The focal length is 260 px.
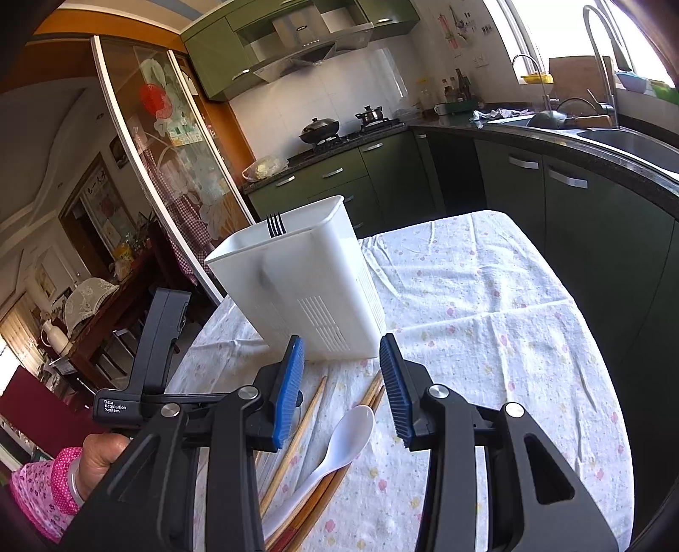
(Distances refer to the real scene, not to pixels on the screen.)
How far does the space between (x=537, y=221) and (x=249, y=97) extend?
7.675ft

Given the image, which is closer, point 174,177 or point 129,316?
point 174,177

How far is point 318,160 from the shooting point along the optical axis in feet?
5.471

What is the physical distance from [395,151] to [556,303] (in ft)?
5.554

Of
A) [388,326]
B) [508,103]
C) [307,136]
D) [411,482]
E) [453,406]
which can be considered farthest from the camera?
[307,136]

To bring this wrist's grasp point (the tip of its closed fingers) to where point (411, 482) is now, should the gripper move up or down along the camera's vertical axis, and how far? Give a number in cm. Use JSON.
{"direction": "down", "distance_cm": 11.6}

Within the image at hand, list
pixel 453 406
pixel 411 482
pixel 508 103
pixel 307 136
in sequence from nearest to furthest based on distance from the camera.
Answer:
pixel 453 406
pixel 411 482
pixel 508 103
pixel 307 136

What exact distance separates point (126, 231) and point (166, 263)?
75.50 inches

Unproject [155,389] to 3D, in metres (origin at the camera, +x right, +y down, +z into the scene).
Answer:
(-0.119, 0.071, 0.131)

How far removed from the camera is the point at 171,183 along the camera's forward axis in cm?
106.8

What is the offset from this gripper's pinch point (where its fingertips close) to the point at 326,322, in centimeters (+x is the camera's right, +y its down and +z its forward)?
(-1.1, 0.2, 11.4)

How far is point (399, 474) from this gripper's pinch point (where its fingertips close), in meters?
0.127

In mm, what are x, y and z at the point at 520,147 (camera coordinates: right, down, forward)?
(503, -367, 518)

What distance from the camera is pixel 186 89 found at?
124.4 cm

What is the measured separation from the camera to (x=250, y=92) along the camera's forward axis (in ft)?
5.864

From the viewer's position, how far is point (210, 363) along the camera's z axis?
0.369 meters

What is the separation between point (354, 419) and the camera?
199 millimetres

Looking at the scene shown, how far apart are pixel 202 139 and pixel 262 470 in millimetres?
1862

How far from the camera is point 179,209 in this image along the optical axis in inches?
43.37

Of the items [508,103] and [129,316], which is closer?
[508,103]

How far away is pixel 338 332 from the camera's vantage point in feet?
0.817

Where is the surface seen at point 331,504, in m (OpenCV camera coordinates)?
(-0.004, 0.179, 0.153)

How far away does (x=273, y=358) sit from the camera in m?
0.325

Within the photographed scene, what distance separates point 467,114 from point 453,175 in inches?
18.68

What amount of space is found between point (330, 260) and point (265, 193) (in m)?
1.781

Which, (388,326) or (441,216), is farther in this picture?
(441,216)

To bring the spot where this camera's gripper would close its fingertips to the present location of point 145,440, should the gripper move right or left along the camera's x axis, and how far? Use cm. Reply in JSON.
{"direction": "left", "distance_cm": 5.7}
